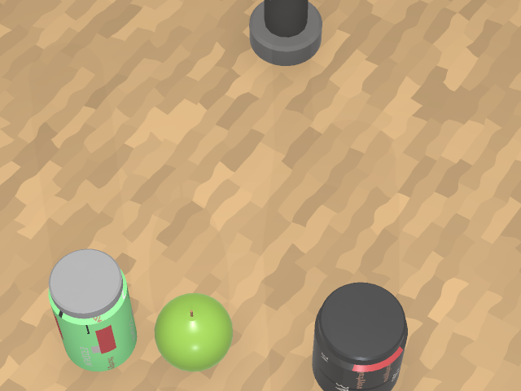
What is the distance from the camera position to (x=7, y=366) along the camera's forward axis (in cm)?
123.5

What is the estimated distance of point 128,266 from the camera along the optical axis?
1.30m

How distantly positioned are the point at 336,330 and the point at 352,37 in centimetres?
45.6

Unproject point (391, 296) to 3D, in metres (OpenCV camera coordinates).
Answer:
(0.125, 0.096, 1.157)

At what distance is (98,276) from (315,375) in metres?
0.24

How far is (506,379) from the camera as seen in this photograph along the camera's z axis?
4.020 feet

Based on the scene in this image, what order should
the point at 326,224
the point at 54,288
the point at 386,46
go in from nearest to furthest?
the point at 54,288 < the point at 326,224 < the point at 386,46

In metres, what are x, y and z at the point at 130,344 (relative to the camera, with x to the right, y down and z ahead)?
(-0.131, 0.150, 1.221)

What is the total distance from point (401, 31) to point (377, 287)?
1.388 feet

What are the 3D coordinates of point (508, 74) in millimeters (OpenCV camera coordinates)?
(293, -143, 1432)

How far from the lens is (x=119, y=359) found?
121.8 centimetres

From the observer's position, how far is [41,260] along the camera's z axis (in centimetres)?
130.1

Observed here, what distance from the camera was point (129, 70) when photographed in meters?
1.44

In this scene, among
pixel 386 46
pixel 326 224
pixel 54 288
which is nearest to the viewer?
pixel 54 288

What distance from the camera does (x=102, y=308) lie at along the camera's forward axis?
1124 mm

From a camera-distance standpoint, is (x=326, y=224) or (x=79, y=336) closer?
(x=79, y=336)

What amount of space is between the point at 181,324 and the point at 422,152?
1.205ft

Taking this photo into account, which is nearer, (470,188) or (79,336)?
(79,336)

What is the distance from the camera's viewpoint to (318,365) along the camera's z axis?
118.4cm

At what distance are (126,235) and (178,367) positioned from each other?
0.607 ft

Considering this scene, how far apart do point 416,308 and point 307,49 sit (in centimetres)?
34.4

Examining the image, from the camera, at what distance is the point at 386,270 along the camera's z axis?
129.2cm
